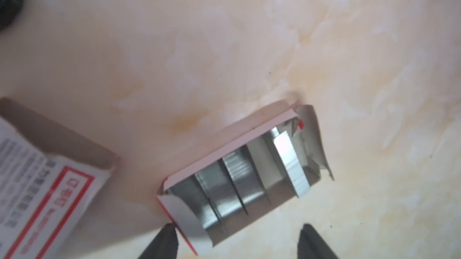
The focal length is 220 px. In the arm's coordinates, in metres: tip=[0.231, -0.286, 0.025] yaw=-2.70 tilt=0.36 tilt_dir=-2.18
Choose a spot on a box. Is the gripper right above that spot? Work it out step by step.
Box: at (260, 164)
Going straight down, the gripper lands at: (223, 209)
Offset right in the picture ≈ 0.020 m
Offset up in the picture ≈ 0.021 m
Picture right, in the arm's axes = (cos(yaw), sin(yaw)) = (cos(-2.70), sin(-2.70)) = (-0.904, -0.427)
Picture up, in the arm's axes = (-sin(yaw), cos(yaw)) = (0.427, -0.904)
Move = offset right × picture right + offset up × picture up = 0.020 × (-0.904, -0.427) + 0.021 × (0.427, -0.904) = (-0.009, -0.028) m
Target = tip + move = (0.231, -0.286) + (-0.009, -0.028) = (0.222, -0.314) m
Length of the move = √((-0.009)² + (-0.028)²) = 0.029 m
Lined up (within 0.02 m)? 0.029 ≥ 0.02, so no
